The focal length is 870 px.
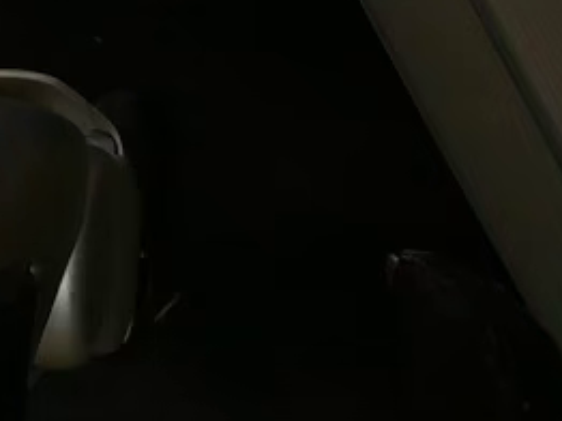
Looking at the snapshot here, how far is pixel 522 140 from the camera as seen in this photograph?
1.386ft

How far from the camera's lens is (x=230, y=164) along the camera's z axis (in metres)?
0.590

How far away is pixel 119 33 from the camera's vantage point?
0.566 meters

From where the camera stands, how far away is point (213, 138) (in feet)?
1.923

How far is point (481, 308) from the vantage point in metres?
0.094

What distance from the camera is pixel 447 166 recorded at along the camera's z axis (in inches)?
23.76

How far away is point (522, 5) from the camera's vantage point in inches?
14.17

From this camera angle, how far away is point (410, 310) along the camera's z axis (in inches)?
4.34

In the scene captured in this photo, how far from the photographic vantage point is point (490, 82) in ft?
1.386
